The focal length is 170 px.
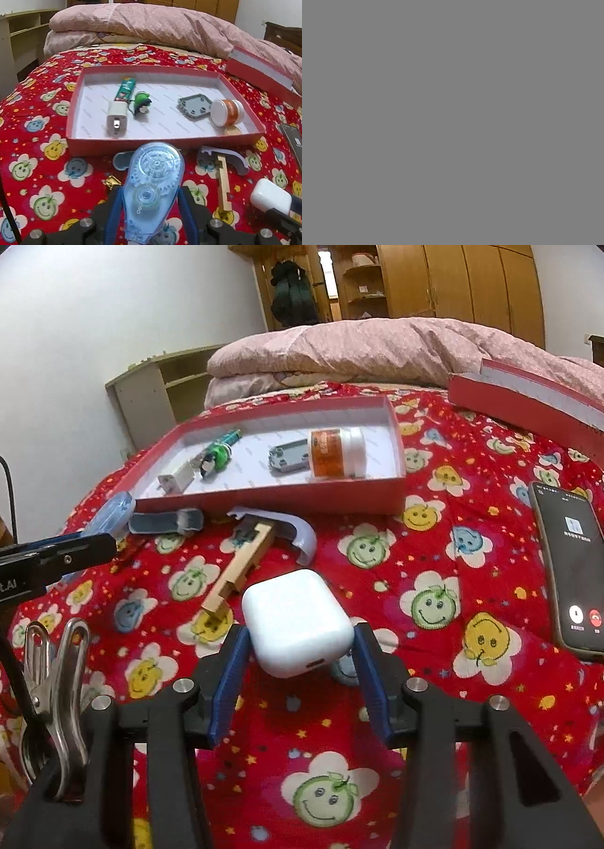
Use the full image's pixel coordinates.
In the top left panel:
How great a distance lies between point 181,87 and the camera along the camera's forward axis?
1.081 feet

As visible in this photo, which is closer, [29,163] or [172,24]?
[29,163]

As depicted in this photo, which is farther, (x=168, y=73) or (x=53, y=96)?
(x=168, y=73)

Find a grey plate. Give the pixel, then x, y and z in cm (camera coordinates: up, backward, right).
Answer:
(194,107), at (2.6, -27.9, 7.1)

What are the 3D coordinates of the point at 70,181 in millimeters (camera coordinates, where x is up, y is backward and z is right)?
(-62, -164, -88)

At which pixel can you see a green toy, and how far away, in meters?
(142, 104), 0.237 meters

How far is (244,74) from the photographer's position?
0.46 meters

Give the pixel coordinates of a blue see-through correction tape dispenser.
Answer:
(153, 187)

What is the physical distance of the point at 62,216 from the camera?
0.445 ft

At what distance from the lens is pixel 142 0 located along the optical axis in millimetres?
2498

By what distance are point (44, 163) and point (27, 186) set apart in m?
0.04

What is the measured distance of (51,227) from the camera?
0.405 feet

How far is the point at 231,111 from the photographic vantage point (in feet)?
0.77

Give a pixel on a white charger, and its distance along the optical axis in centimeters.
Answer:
(116,120), 21.1 centimeters

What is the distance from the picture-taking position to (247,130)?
0.884 ft

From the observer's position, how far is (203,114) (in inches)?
10.47

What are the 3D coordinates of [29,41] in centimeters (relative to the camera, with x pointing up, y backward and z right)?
(93.9, -137.5, -129.8)

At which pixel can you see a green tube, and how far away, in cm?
[125, 88], 27.9 cm

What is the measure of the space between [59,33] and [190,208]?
905 millimetres

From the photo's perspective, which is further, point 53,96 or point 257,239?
point 53,96

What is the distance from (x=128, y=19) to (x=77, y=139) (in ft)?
2.38

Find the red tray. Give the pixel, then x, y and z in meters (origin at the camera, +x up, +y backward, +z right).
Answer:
(161, 115), at (0.010, -0.257, 0.015)

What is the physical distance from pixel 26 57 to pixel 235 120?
2.08m
